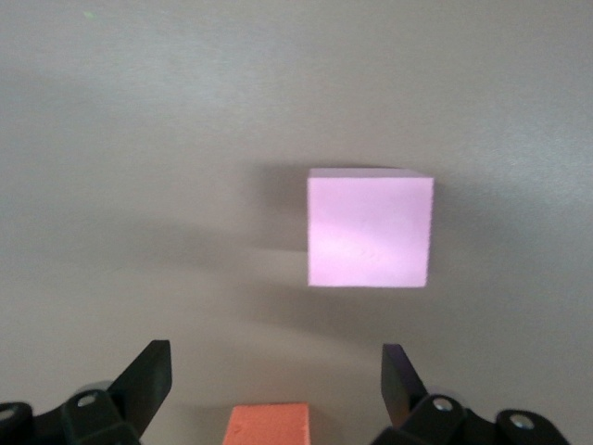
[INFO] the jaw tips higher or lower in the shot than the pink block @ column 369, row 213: lower
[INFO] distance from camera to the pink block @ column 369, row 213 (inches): 7.3
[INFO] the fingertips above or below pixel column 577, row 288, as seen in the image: below
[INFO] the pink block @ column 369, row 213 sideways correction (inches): right 1.8
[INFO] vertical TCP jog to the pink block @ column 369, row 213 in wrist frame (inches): up 2.6
